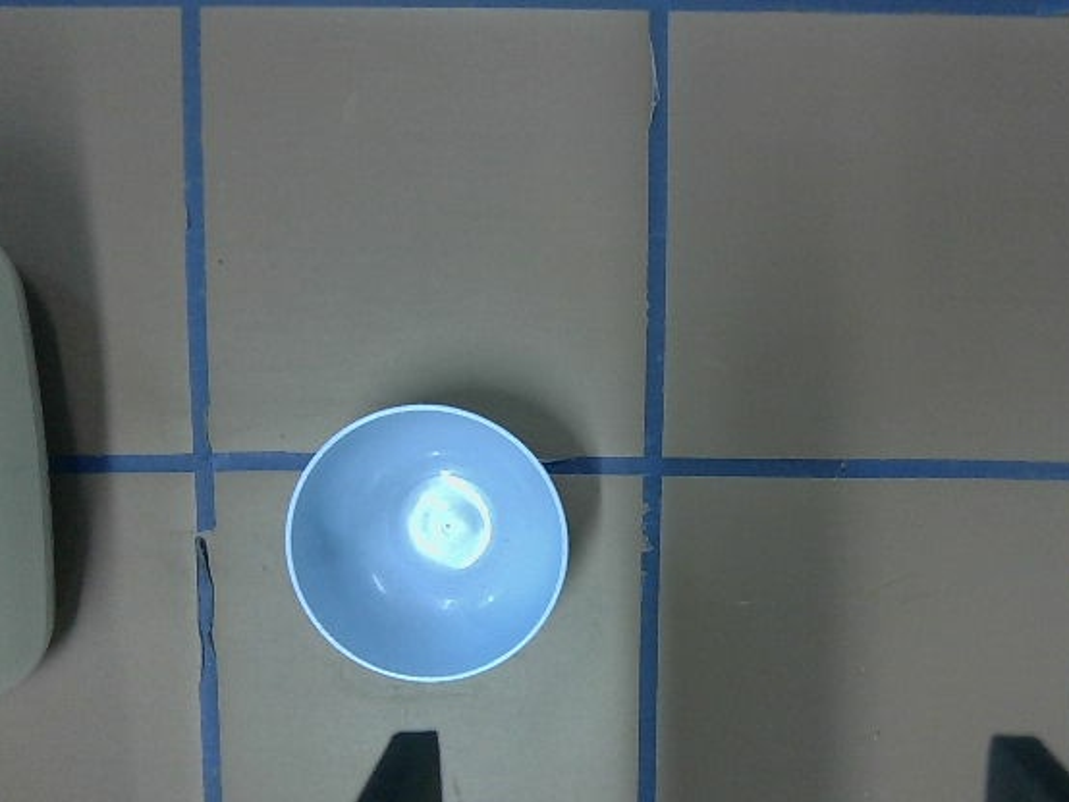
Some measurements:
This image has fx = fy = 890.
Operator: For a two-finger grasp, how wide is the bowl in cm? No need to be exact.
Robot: 14
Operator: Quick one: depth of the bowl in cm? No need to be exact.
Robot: 49
